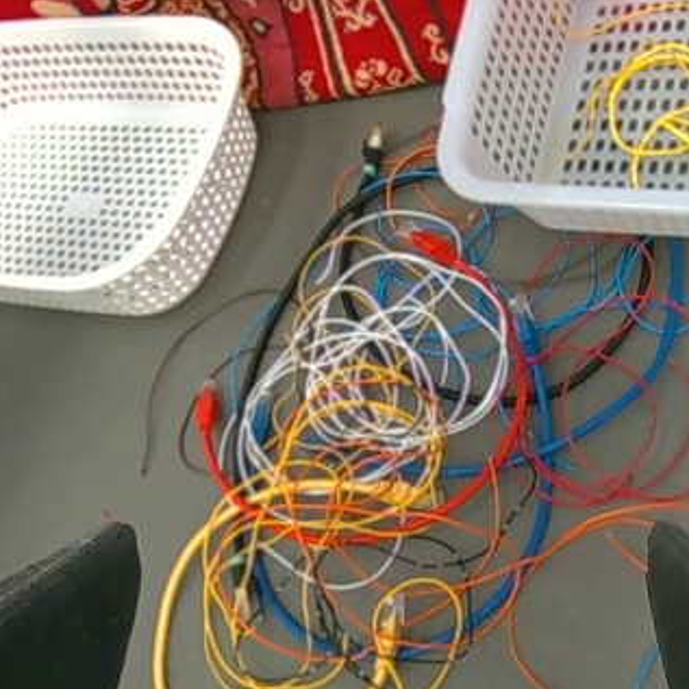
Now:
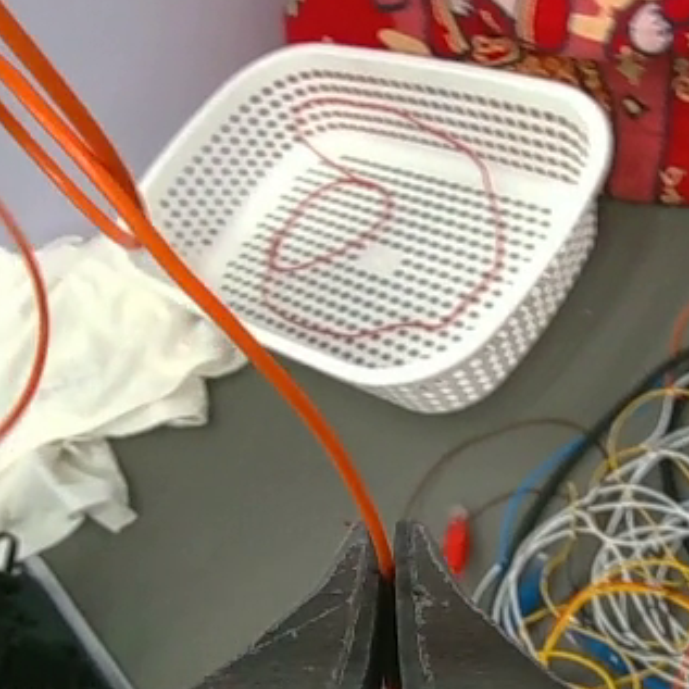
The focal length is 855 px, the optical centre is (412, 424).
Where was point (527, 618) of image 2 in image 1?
[263, 447]
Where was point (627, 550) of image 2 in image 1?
[327, 368]
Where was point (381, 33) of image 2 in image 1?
[33, 4]
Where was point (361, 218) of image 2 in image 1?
[60, 175]
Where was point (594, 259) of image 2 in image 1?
[260, 160]
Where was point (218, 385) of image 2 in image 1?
out of view
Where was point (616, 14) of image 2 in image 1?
out of view
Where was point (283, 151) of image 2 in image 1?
out of view
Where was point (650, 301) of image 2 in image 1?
[312, 181]
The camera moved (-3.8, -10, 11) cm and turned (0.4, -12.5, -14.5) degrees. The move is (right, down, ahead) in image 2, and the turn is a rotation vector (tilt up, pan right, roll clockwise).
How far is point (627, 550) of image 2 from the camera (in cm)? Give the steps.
In image 1: (327, 368)
Lens distortion: small
Without the rotation = (327, 368) rotated by (-0.4, 12.5, 14.5) degrees = (528, 378)
Disparity in y = 378 - 550 = -172 px
Pixels from centre = 378 - 424 = -46 px
Depth = (focal length * move down - pixels from centre * move ahead) / disparity = (855 * (-10) - (-46) * 11) / (-172) = (-8550 - (-506)) / (-172) = -8044 / (-172) = 46.8 cm
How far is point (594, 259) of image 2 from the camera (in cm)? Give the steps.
In image 1: (260, 160)
Lens distortion: small
Without the rotation = (260, 160) rotated by (-0.4, 12.5, 14.5) degrees = (516, 162)
Disparity in y = 162 - 259 = -97 px
Pixels from centre = 162 - 424 = -262 px
Depth = (focal length * move down - pixels from centre * move ahead) / disparity = (855 * (-10) - (-262) * 11) / (-97) = (-8550 - (-2882)) / (-97) = -5668 / (-97) = 58.4 cm
